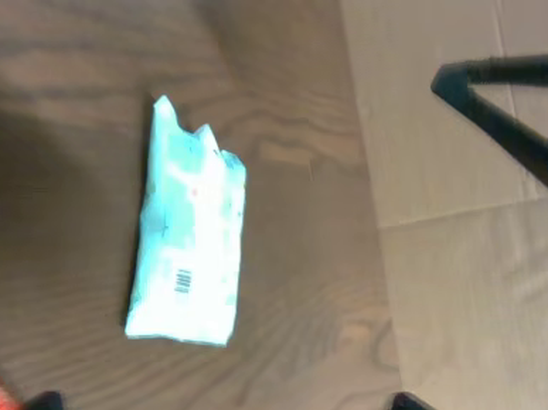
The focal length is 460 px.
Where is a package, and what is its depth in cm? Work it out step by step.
Position in the image: (191, 218)
Edge pixels: (178, 340), (206, 127)
Size in the image = √((206 - 178)² + (340 - 127)²) = 215 px
Real size ≈ 13.2 cm
Depth = focal length × real size / size in the image = 460 × 13.2 / 215 = 28.2 cm
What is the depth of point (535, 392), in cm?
49.1
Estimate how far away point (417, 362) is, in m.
0.559
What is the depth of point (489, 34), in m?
0.501
